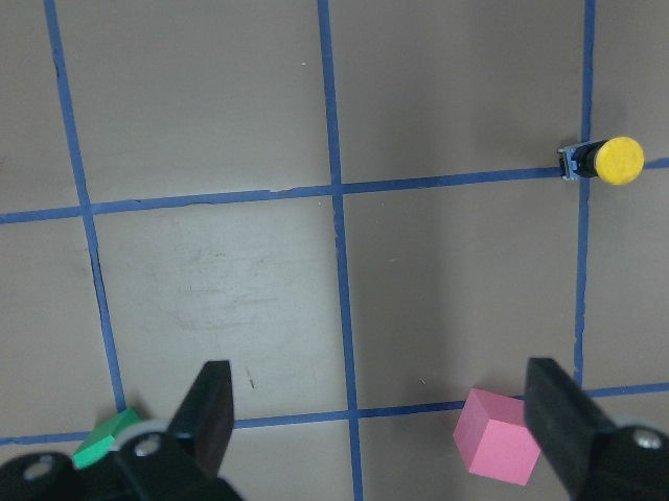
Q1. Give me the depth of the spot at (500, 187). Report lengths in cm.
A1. about 47.3 cm

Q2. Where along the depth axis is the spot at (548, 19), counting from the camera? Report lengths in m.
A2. about 0.442 m

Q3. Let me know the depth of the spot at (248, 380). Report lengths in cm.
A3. about 50.7 cm

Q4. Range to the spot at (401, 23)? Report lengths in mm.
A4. about 439 mm

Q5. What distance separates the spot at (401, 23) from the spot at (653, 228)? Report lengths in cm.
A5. about 31.9 cm

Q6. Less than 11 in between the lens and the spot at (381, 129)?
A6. no

